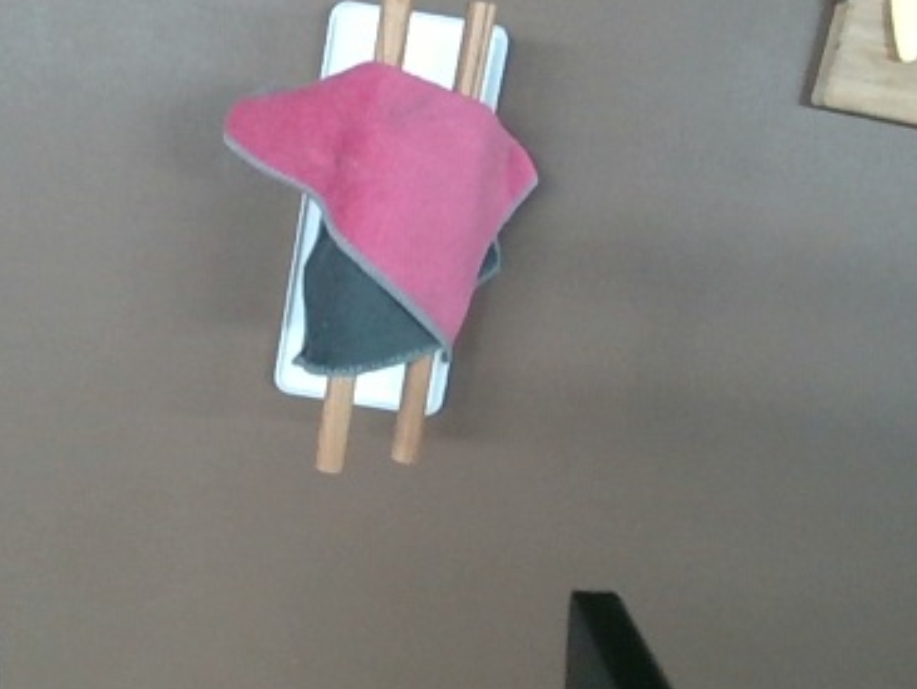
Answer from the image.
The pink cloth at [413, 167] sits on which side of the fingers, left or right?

Easy: right.

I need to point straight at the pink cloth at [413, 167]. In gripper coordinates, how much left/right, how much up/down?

Go 4.2 cm to the right and 8.8 cm up.

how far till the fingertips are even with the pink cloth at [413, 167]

Still 30.8 cm.

